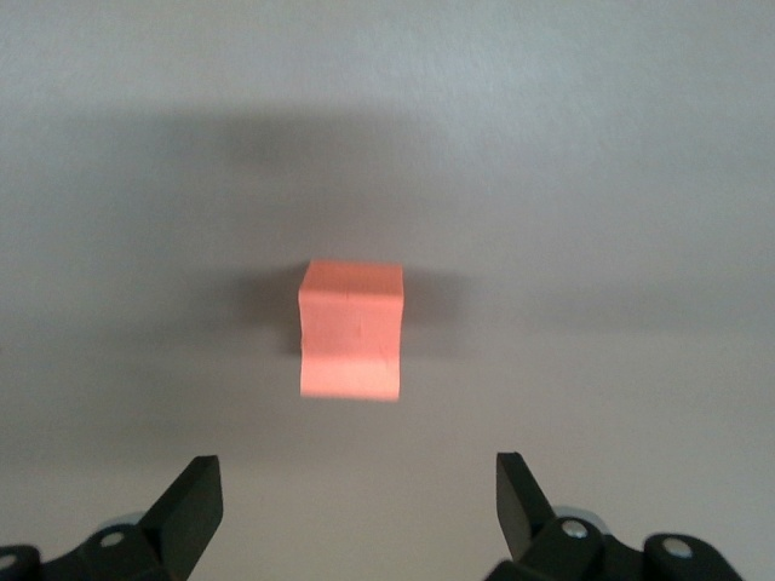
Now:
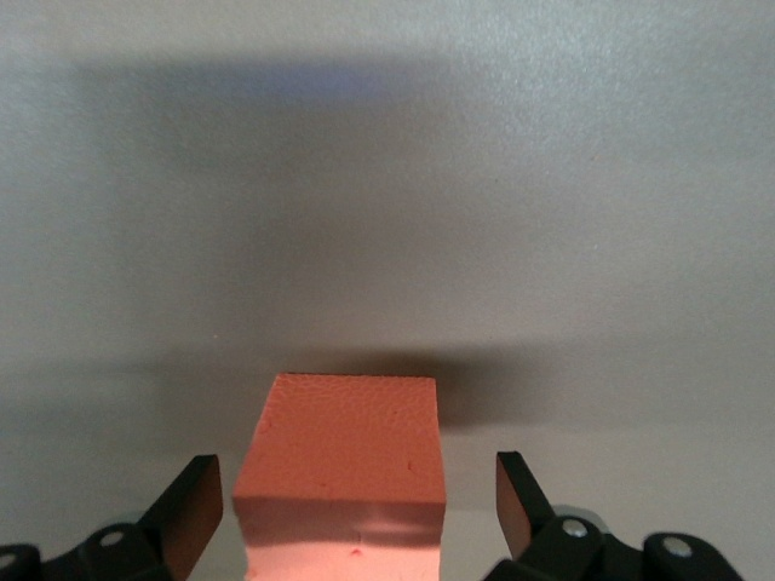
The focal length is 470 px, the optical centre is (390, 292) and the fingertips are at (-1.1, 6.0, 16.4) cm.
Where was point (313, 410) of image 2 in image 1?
[335, 273]
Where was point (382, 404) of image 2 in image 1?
[371, 275]
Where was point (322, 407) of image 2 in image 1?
[340, 272]
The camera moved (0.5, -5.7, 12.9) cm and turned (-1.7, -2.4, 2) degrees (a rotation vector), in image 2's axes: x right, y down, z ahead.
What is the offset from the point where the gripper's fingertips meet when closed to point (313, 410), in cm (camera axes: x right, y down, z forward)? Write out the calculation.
Same point in image 1: (335, 273)
Lens distortion: small
Corrected for the turn = (335, 273) rotated by (1.7, 2.4, -2) degrees = (354, 261)
Parallax in y = 261 - 410 = -149 px
Pixels from centre = 261 - 292 = -31 px
Depth = (focal length * move down - pixels from centre * move ahead) / parallax = (470 * (-5.7) - (-31) * 12.9) / (-149) = (-2679 - (-399.9)) / (-149) = -2279.1 / (-149) = 15.3 cm
Right of the camera = (x - centre x) * depth / focal length = (313 - 390) * 15.3 / 470 = -2.5 cm
Down from the camera = (y - centre y) * depth / focal length = (410 - 292) * 15.3 / 470 = 3.8 cm
Offset = (right, down, depth) - fingertips = (-2.5, 3.8, 15.3) - (-1.1, 6.0, 16.4) = (-1.4, -2.2, -1.1) cm
Is that point where the fingertips would close? no
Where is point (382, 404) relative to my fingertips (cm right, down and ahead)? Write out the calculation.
Same point in image 1: (371, 275)
Lens distortion: small
Corrected for the turn = (371, 275) rotated by (1.7, 2.4, -2) degrees = (390, 261)
Parallax in y = 261 - 404 = -143 px
Pixels from centre = 261 - 292 = -31 px
Depth = (focal length * move down - pixels from centre * move ahead) / parallax = (470 * (-5.7) - (-31) * 12.9) / (-143) = (-2679 - (-399.9)) / (-143) = -2279.1 / (-143) = 15.9 cm
Right of the camera = (x - centre x) * depth / focal length = (382 - 390) * 15.9 / 470 = -0.3 cm
Down from the camera = (y - centre y) * depth / focal length = (404 - 292) * 15.9 / 470 = 3.8 cm
Offset = (right, down, depth) - fingertips = (-0.3, 3.8, 15.9) - (-1.1, 6.0, 16.4) = (0.8, -2.2, -0.5) cm
Is that point where the fingertips would close? no
